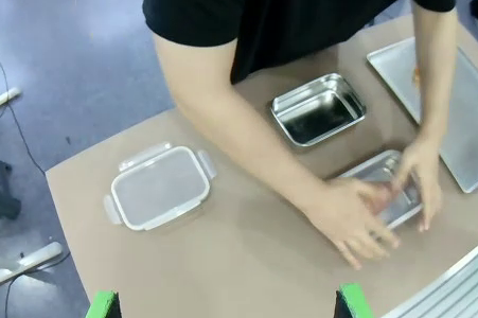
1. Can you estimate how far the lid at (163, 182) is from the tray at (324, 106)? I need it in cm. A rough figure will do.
39
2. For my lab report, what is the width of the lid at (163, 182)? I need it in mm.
210
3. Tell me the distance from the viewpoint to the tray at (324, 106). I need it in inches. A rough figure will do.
33
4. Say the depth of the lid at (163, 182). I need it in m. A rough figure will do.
0.77
